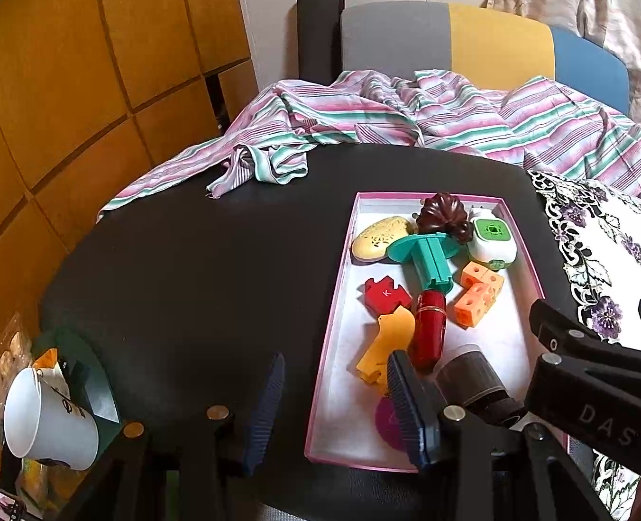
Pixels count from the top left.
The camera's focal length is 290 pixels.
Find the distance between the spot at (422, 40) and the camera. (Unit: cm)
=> Approximately 72.0 centimetres.
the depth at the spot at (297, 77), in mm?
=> Approximately 1192 millimetres.
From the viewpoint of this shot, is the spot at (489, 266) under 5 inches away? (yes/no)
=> No.
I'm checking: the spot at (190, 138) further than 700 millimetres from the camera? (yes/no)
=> Yes.
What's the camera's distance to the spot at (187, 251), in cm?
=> Approximately 38.1 centimetres.
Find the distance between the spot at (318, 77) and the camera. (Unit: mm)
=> Approximately 990 millimetres.
